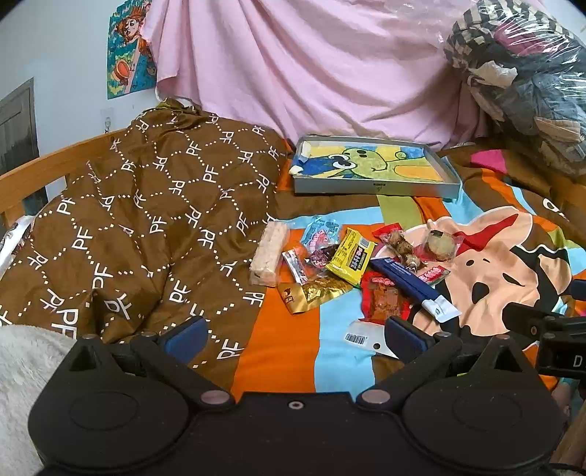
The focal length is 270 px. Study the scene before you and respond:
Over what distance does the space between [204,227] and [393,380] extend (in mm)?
382

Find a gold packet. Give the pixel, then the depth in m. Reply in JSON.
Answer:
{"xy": [311, 295], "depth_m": 0.350}

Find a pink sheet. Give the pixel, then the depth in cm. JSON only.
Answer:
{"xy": [311, 66], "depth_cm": 59.5}

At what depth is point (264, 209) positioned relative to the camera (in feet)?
1.567

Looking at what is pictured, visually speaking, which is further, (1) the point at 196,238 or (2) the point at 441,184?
(2) the point at 441,184

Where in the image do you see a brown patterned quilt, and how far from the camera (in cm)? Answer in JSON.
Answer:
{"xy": [147, 220], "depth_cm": 37.4}

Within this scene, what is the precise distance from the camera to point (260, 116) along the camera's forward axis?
0.639 meters

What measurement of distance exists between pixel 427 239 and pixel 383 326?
8.30 inches

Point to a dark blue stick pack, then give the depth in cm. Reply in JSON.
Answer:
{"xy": [410, 284], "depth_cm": 34.7}

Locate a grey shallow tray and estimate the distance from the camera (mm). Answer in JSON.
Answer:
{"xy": [374, 189], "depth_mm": 503}

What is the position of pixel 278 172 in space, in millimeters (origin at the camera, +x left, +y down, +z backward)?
(34, -160, -533)

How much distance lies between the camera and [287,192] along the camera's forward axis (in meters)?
0.543

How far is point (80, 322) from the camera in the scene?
0.176 meters

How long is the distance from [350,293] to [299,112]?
502mm

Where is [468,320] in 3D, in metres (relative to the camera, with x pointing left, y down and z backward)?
(-0.210, 0.083, -0.279)

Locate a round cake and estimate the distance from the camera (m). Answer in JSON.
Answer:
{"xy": [440, 245], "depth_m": 0.408}

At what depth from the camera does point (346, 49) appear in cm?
57.4

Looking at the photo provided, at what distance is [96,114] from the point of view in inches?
26.50

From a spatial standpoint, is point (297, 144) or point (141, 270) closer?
point (141, 270)

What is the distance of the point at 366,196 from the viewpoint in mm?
511

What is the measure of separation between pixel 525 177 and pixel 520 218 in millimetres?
178

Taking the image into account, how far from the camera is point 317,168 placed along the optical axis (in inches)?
23.71

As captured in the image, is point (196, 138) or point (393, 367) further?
point (196, 138)
